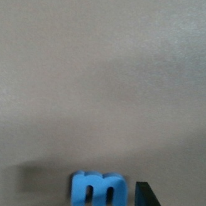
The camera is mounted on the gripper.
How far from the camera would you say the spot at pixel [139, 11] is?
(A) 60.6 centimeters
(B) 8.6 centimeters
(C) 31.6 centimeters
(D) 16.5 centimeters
D
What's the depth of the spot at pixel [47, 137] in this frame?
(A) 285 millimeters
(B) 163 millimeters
B
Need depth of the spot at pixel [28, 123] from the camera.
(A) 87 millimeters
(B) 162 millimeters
B
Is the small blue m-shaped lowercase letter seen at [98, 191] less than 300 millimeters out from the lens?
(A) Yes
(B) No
A
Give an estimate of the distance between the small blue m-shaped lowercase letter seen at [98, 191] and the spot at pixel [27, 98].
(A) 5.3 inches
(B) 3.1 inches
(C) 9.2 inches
B
